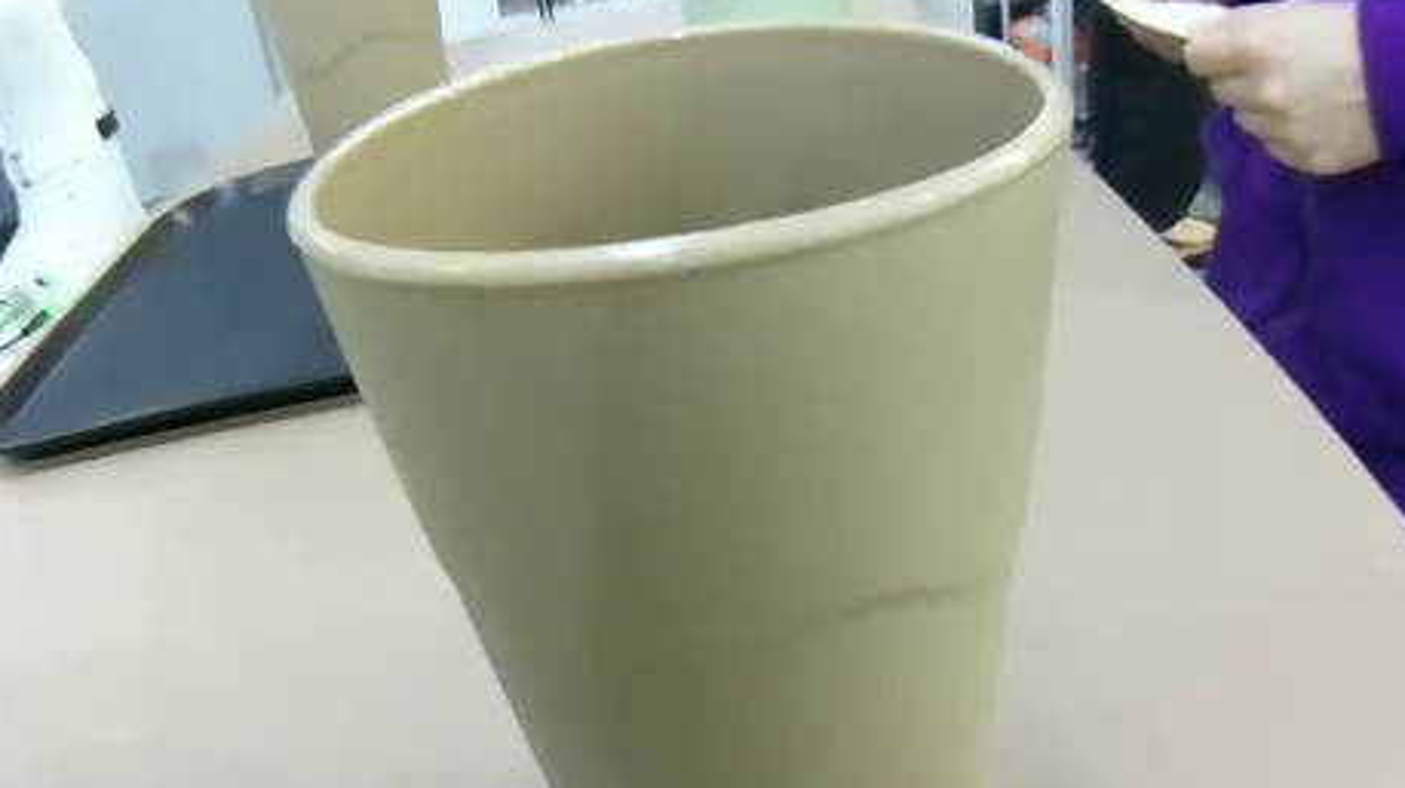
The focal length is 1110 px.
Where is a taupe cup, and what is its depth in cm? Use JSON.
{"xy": [691, 305], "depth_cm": 8.5}
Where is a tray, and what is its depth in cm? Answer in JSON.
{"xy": [200, 329], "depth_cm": 49.6}
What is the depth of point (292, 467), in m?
0.38
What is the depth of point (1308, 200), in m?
0.50
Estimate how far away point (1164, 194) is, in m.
2.25
